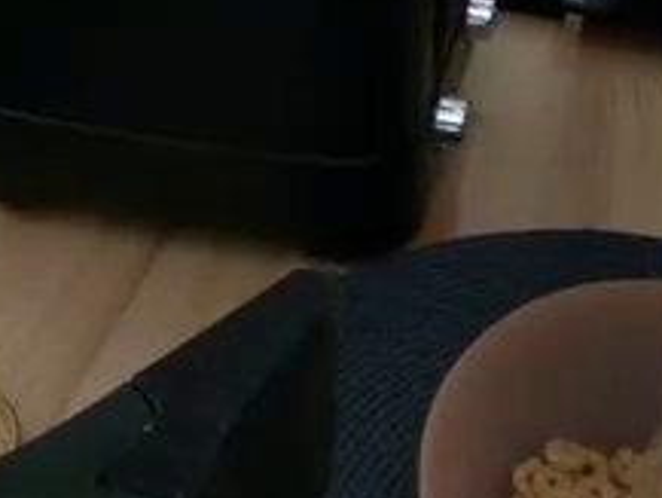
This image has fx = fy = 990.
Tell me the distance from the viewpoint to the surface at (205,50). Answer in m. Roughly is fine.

0.41 meters

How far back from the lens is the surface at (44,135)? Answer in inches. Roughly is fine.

18 inches

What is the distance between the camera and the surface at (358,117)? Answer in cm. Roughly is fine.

43 centimeters

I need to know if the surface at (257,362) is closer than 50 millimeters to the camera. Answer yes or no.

no

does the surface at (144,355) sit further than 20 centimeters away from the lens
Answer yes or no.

yes

